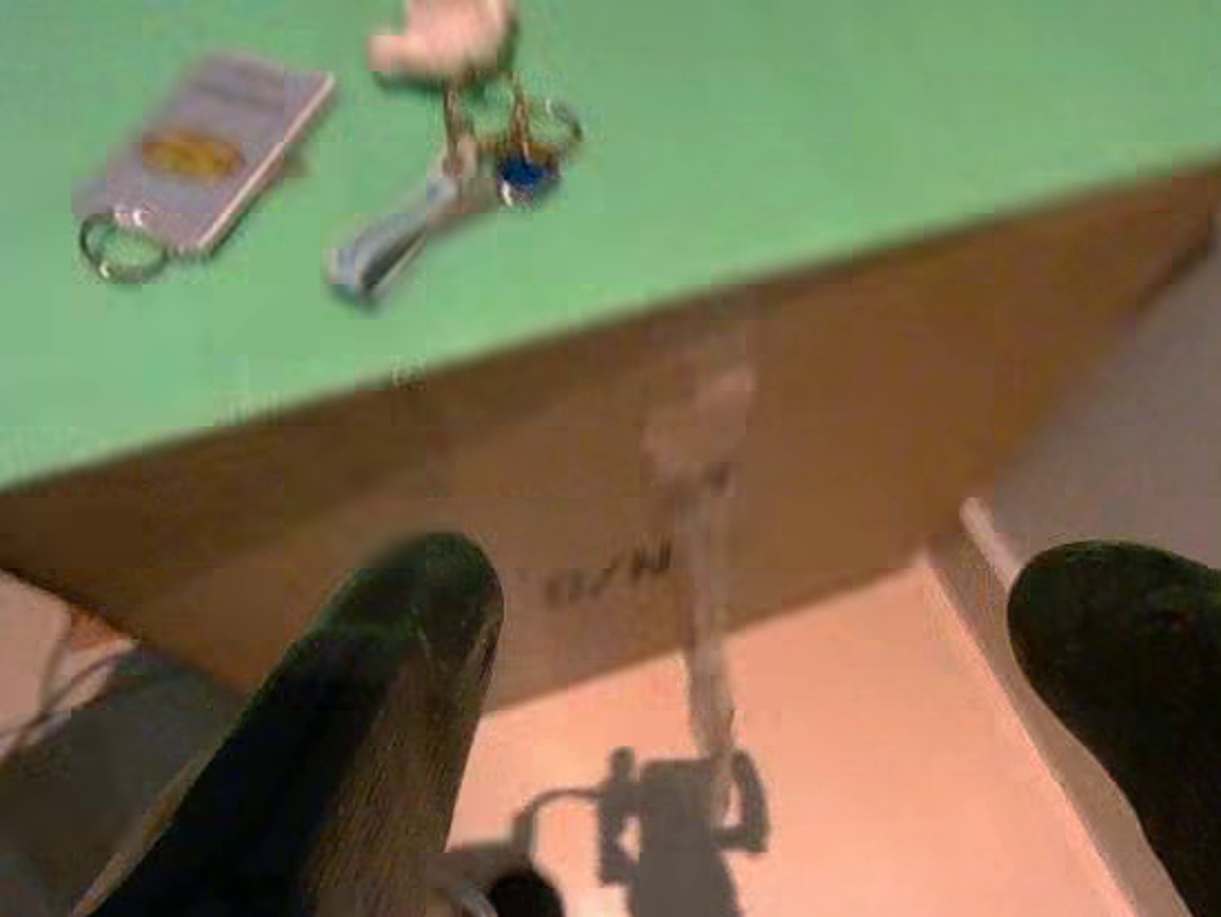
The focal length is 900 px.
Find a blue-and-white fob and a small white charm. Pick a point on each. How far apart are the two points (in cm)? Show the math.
Blue-and-white fob: at (434, 209), depth ≈ 25.8 cm
Small white charm: at (442, 36), depth ≈ 27.2 cm
Gap in the image plane ≈ 5.8 cm
Depth gap = 27.2 - 25.8 = 1.4 cm
Distance = √(gap in the image plane² + depth gap²) = √(5.8² + 1.4²) = 6.0 cm
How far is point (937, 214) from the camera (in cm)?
27.2
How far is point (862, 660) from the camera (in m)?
0.751
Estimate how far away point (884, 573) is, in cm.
76.2
